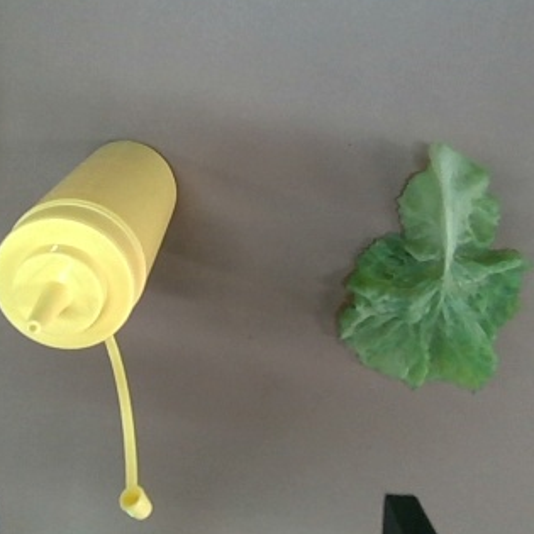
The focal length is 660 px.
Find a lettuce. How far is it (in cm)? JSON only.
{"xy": [433, 292], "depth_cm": 42.6}
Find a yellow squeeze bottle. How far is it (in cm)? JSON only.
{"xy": [72, 267], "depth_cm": 26.6}
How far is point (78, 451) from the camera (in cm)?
51.1
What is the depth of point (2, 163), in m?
0.43
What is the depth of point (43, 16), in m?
0.39
